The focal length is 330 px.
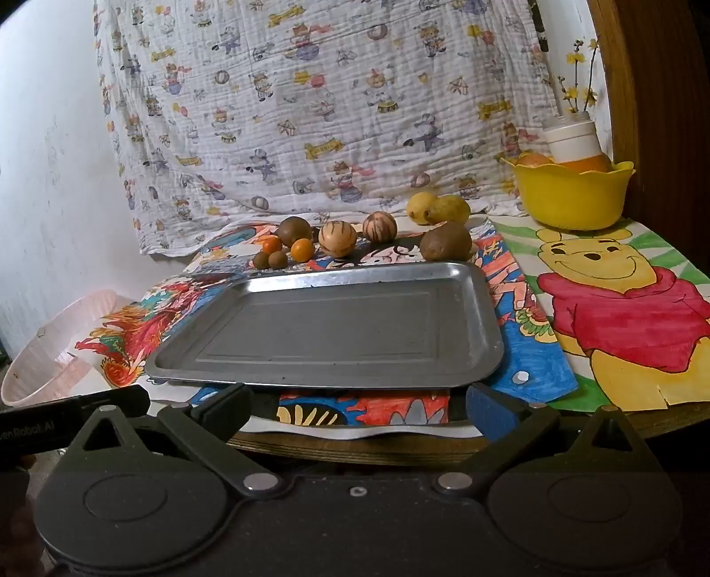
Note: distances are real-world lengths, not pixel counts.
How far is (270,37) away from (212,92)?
166 mm

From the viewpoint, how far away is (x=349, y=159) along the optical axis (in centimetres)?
54.9

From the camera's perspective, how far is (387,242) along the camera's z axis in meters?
0.484

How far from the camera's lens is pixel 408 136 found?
20.19 inches

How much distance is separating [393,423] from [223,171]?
24.47 inches

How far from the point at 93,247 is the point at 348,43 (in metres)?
0.977

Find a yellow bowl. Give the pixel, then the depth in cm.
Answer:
[573,195], 35.6 cm

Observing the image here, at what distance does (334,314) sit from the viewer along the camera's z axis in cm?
32.1

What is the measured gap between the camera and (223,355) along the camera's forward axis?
28.8 centimetres

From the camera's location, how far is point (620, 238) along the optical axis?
346 millimetres

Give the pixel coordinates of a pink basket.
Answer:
[58, 351]

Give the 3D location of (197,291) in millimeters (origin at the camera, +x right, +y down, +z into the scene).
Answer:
(-229, -20, 431)

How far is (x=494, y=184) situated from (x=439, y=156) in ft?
0.370

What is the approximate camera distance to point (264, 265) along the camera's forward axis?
1.586 feet

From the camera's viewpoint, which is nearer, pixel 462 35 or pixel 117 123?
pixel 462 35

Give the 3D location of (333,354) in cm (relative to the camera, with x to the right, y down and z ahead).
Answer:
(-2.1, 3.9, 26.4)

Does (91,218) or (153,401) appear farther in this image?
(91,218)

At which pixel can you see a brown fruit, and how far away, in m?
(445, 242), 0.360 m

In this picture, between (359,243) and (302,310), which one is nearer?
(302,310)

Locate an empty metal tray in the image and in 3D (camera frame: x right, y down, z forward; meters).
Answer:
[488,320], at (0.096, 0.010, 0.233)

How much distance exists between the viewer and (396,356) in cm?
24.7
